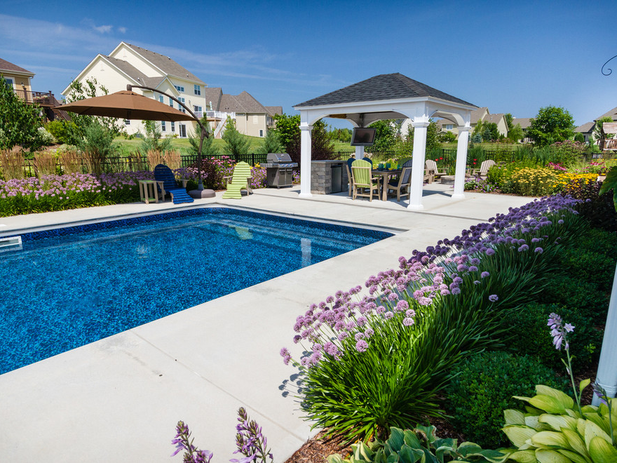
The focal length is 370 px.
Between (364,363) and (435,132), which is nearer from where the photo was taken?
(364,363)

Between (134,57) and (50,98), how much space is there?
12.9 m

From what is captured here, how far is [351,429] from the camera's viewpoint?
2011 mm

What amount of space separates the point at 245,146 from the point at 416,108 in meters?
8.78

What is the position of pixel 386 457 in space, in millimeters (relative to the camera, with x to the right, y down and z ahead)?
(323, 934, 1535)

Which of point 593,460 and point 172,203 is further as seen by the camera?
point 172,203

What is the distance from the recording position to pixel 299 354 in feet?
9.56

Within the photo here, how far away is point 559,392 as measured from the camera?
5.54 feet

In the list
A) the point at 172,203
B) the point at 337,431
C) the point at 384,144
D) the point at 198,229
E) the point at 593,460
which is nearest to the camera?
the point at 593,460

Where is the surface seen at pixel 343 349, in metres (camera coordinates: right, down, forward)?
(0.22, 0.75, 2.36)

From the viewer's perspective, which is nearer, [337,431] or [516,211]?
[337,431]

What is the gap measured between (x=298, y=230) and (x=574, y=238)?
5.34m

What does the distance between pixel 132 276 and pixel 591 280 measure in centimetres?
567

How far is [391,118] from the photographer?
13.6 metres

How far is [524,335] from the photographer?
97.0 inches

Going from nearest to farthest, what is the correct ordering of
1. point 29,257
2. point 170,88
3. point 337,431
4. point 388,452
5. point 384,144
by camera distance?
point 388,452, point 337,431, point 29,257, point 384,144, point 170,88

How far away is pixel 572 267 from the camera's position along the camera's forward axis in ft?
11.8

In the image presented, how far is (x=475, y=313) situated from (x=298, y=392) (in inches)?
51.8

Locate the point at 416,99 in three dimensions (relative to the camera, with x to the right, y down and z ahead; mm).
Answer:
(2734, -3367, 9452)

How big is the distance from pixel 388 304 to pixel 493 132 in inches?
2564

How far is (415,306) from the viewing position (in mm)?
2603

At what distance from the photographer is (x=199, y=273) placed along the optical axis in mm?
5707

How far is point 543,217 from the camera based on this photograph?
174 inches
